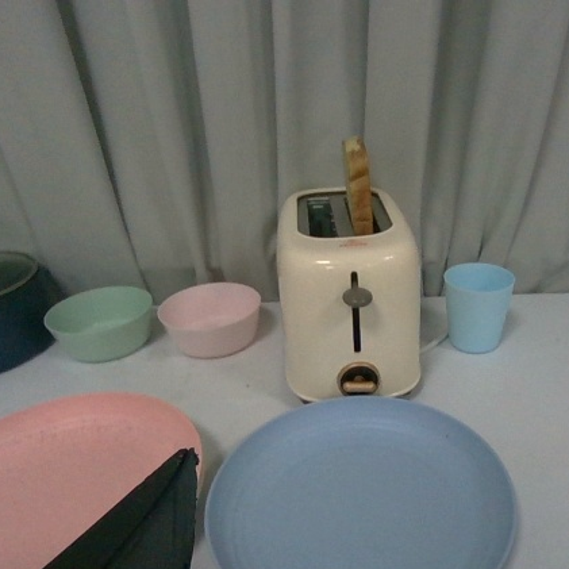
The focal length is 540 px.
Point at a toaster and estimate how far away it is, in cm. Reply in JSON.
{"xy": [349, 289], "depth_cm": 44.1}
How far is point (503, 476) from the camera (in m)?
0.41
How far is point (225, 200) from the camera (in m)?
0.62
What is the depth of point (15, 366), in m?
0.60
